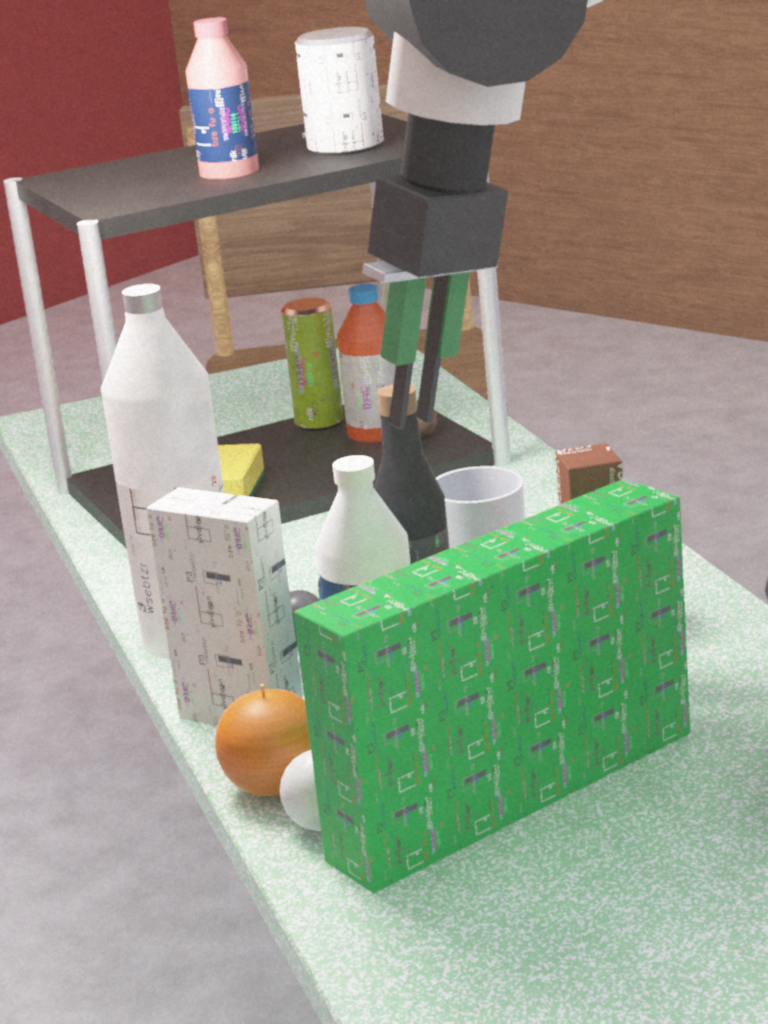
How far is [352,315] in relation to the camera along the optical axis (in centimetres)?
204.8

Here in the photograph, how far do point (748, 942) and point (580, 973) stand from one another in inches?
4.23

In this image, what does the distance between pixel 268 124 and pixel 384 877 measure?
6.201ft

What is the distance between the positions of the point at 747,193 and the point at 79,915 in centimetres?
241.0

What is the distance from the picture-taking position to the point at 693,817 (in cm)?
138.0

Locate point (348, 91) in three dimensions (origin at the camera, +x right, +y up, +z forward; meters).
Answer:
(-0.034, 0.397, 1.888)

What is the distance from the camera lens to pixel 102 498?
2.005 meters

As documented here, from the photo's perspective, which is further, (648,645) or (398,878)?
(648,645)

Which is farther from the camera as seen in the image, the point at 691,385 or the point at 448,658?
the point at 691,385

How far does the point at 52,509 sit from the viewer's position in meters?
2.039

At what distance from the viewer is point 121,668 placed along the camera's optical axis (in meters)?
3.198

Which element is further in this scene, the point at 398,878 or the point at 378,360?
the point at 378,360

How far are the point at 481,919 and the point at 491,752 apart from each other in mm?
123

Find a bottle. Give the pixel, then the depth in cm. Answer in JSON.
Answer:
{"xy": [363, 363], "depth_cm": 204.8}

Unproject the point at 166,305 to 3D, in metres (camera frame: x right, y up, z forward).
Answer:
(-0.557, 0.529, 5.123)

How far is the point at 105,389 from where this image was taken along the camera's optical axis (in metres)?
1.624

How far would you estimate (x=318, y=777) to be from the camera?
4.405 feet

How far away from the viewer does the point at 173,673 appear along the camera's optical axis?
1.573 m
